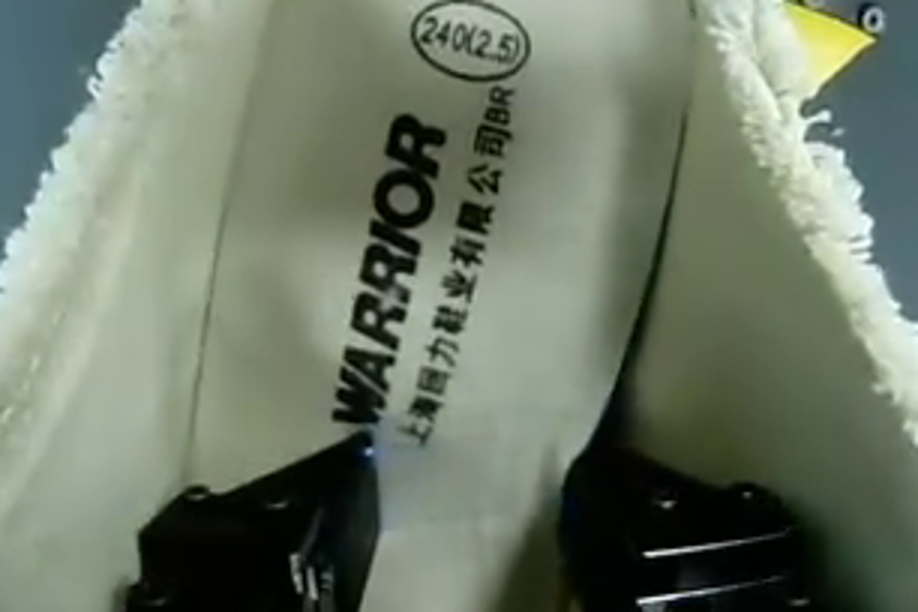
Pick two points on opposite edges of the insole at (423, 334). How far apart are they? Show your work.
Real size ≈ 6.7 cm
Edge pixels: (214, 293), (617, 373)
Size in pixels = √((617 - 214)² + (373 - 293)²) = 411 px
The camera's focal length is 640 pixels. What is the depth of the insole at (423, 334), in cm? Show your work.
Depth = focal length × real size / size in pixels = 640 × 6.7 / 411 = 10.4 cm
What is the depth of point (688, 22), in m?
0.091
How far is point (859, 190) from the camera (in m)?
0.116
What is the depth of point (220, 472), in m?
0.098
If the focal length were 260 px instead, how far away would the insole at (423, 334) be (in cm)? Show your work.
Depth = focal length × real size / size in pixels = 260 × 6.7 / 411 = 4.2 cm
